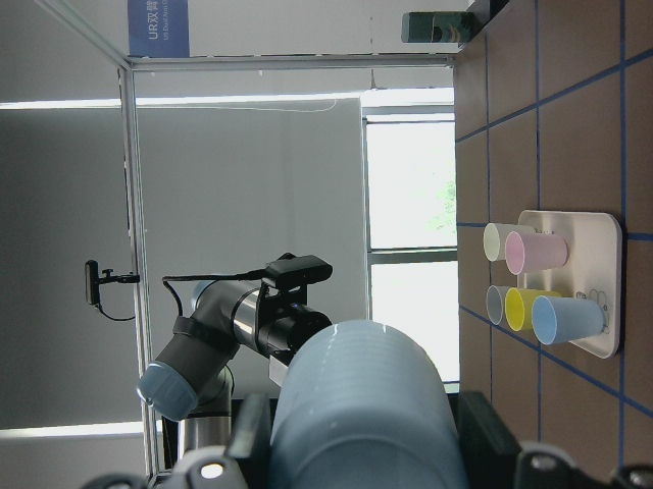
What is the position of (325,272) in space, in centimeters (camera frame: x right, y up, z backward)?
(-0.7, -3.6, -54.4)

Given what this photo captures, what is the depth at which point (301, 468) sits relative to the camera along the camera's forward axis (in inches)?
4.81

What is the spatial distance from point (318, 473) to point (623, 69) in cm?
73.0

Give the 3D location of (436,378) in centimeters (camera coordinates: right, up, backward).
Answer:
(3.6, -4.8, -16.6)

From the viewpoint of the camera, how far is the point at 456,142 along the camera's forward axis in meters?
1.354

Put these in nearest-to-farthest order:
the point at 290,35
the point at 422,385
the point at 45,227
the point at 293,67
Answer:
the point at 422,385 → the point at 293,67 → the point at 290,35 → the point at 45,227

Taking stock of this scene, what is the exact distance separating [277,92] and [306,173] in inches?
16.45

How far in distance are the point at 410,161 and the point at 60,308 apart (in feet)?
6.482

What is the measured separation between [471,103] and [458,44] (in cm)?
16.4

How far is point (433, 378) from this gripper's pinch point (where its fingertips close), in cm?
2.7

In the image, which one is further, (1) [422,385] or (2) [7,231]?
(2) [7,231]

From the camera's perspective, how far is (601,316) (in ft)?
2.343

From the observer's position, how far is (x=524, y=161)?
37.37 inches

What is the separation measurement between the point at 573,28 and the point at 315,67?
0.683m

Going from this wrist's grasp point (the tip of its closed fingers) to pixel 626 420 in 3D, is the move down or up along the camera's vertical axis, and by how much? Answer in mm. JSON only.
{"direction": "down", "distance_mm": 198}

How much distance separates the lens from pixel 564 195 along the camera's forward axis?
0.814 metres

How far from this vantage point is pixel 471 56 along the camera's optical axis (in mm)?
1205

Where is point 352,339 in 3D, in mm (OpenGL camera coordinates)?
(7, -36, -172)

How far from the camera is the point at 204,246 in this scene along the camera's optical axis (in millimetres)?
2354

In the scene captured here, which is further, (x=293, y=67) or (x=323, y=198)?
(x=323, y=198)

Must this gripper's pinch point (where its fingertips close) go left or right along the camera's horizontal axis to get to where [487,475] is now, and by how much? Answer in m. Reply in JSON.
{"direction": "right", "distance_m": 0.030}

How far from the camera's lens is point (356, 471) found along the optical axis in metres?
0.121

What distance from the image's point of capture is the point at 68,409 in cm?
245.7

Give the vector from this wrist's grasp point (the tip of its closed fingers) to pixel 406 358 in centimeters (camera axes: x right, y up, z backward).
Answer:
(1.5, 2.0, -0.4)

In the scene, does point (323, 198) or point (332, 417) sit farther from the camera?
point (323, 198)

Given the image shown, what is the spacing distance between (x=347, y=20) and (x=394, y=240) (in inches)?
44.73

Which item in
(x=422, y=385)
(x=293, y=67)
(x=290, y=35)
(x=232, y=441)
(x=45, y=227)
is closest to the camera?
(x=232, y=441)
